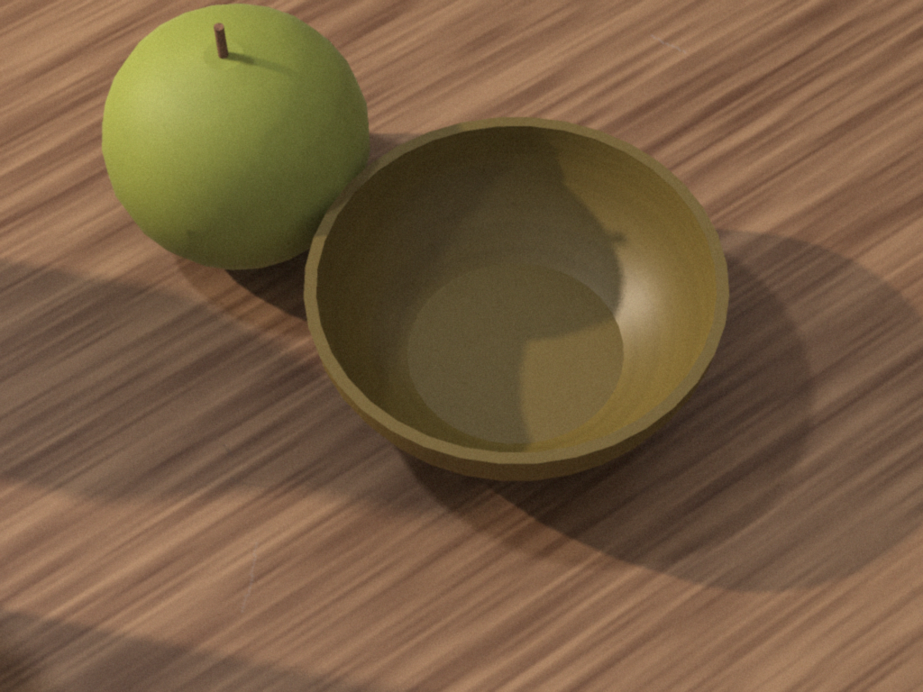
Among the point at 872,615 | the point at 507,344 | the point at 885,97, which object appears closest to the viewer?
the point at 872,615

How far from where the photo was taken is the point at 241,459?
0.53 meters

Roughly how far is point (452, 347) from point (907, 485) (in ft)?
0.39

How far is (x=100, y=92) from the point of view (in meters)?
0.59

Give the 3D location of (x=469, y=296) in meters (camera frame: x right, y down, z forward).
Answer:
(0.002, -0.013, 0.547)

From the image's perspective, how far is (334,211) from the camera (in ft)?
1.72

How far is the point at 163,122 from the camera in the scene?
0.51 meters

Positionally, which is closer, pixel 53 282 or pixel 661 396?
pixel 661 396

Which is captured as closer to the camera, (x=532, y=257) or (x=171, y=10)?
(x=532, y=257)

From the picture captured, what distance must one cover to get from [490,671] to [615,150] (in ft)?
0.45

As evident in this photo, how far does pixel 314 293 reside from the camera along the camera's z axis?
511 mm

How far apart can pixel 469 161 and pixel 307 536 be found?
0.11 metres

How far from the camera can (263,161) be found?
20.15 inches

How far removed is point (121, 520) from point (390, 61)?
0.16 metres

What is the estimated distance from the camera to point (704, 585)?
0.51 meters

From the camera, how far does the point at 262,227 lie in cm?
52.1

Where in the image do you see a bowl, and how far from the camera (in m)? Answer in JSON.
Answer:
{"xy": [516, 296], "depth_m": 0.547}

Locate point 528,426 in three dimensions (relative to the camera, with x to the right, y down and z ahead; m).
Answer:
(0.017, 0.020, 0.525)
